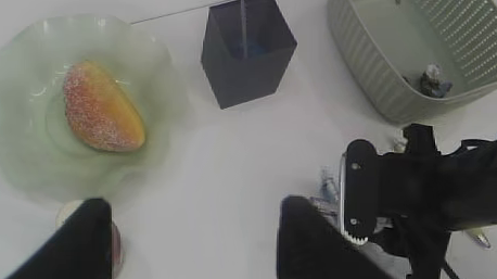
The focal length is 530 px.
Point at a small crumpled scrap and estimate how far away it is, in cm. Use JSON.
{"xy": [433, 80], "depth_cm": 62.5}
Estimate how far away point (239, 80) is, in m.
0.571
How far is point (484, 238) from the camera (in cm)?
56.9
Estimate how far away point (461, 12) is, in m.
0.650
